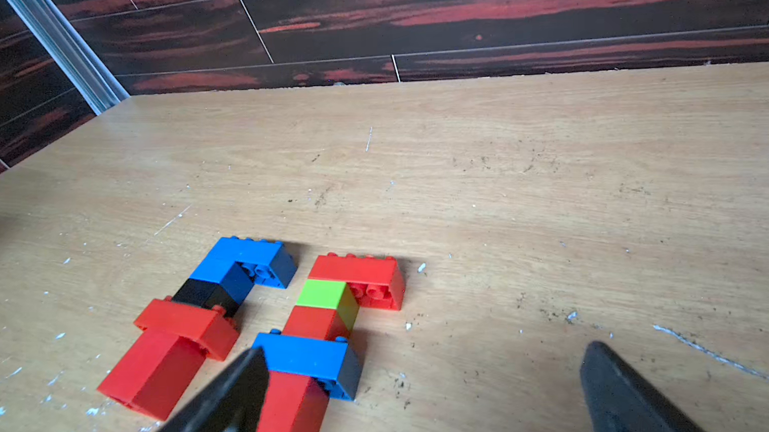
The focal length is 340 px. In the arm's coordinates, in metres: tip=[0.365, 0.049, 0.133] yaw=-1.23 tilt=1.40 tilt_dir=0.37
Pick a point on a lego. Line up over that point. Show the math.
Lego: pixel (315, 320)
Where the gripper would land: below the picture
Error right in the picture ≈ -0.080 m
Error up in the picture ≈ 0.074 m
Picture right, in the arm's axes = (cos(yaw), sin(yaw)) = (cos(-1.23), sin(-1.23)) = (0.334, -0.942)
Picture up, in the arm's axes = (-sin(yaw), cos(yaw)) = (0.942, 0.334)
Move = error right * picture right + error up * picture up = -0.080 * (0.334, -0.942) + 0.074 * (0.942, 0.334) = (0.043, 0.100) m
Goal = tip + move = (0.365, 0.049) + (0.043, 0.100) = (0.408, 0.149) m
Distance to move = sqrt(0.043^2 + 0.100^2) = 0.109 m
Lined up to begin with (within 0.02 m)? 0.109 >= 0.02, so no
